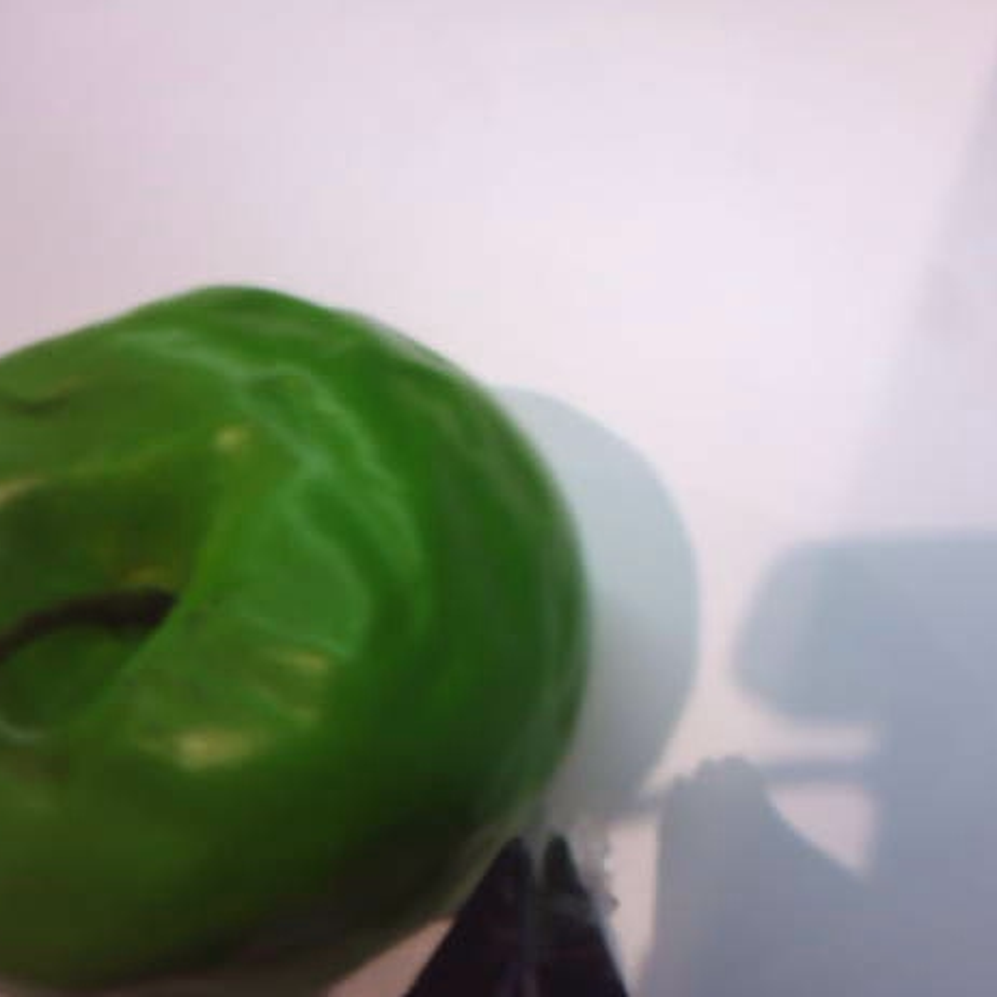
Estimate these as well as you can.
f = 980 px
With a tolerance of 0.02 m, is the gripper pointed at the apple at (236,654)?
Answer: no
